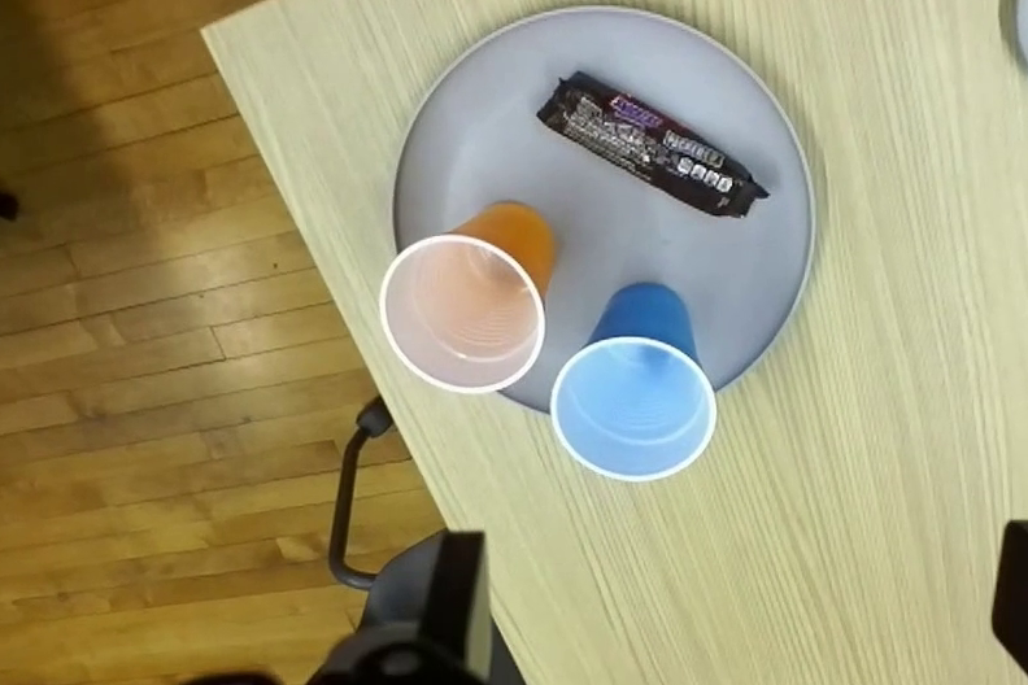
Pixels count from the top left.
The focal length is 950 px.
Query: Determine whether the dark wrapped snack bar is wider than 0.07 m. Yes or no?
Result: No.
Query: From this vantage point, how far off is the round grey plate?
Result: 0.606 m.
Query: Estimate the true distance between the blue cup near (x=635, y=409) and the orange cup near (x=462, y=313).
Result: 0.126 m.
Query: Measure longest side of the dark wrapped snack bar.
Result: 0.134 m.
